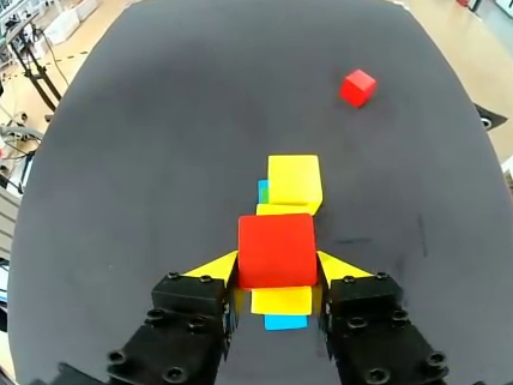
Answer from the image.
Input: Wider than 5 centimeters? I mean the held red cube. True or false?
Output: False.
